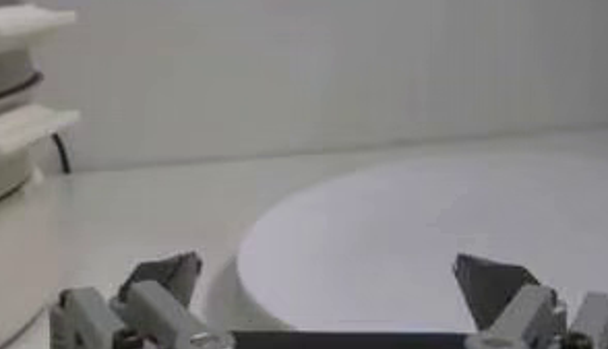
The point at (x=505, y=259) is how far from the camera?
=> 45.6 centimeters.
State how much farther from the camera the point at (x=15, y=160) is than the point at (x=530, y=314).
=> 24.0 centimeters.
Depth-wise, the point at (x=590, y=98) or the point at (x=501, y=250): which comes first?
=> The point at (x=501, y=250).
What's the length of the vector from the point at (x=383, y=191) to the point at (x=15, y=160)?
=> 27.9 centimeters.
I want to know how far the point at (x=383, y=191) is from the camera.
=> 55.2 centimeters.
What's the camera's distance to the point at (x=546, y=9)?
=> 69.7 centimeters.
